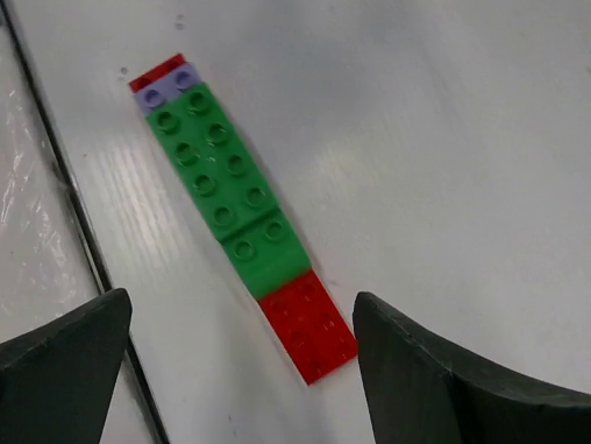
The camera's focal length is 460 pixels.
Q: If this picture were rotated 90 degrees counterclockwise, which of the green brick seen at column 221, row 177 or the red lego seen at column 314, row 335 would be further left?
1. the red lego
2. the green brick
A: 2
Q: If someone looked at this image through the back of the sheet, on which side of the green brick seen at column 221, row 177 would they see the red lego seen at column 314, row 335, right or left?
1. left
2. right
A: 1
Q: Would a person facing the camera see the green brick seen at column 221, row 177 to the left of the red lego seen at column 314, row 335?
1. yes
2. no
A: 2
